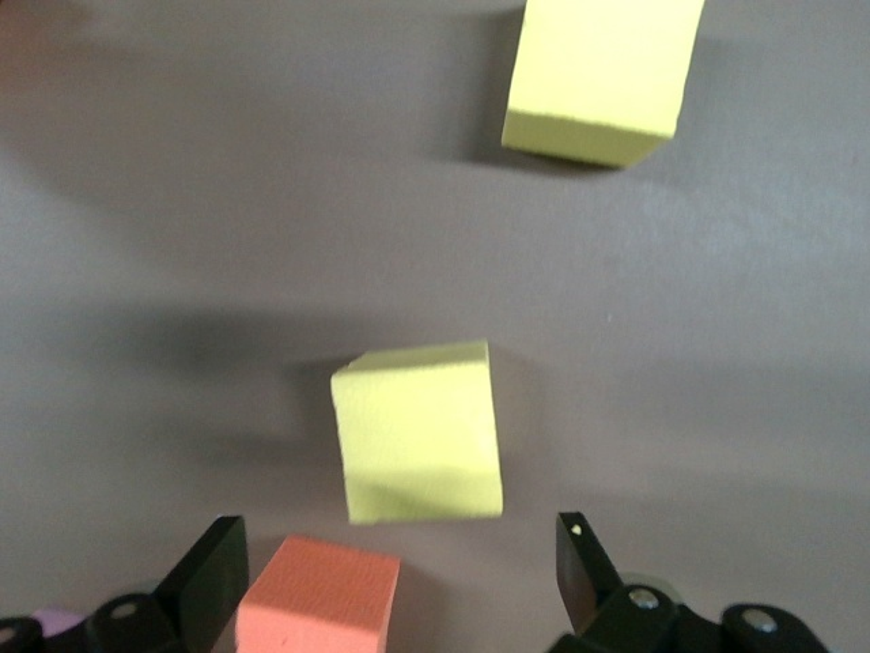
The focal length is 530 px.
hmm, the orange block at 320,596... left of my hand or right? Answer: The answer is left.
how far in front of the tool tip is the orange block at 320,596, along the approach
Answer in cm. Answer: That'd be 5.5 cm.
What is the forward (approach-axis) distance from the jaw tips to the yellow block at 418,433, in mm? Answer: 33 mm ahead.
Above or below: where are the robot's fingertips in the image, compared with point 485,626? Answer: In the image, the robot's fingertips are above point 485,626.
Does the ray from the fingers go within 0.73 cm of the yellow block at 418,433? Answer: no
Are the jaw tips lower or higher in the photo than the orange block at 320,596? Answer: The jaw tips are higher in the photo.
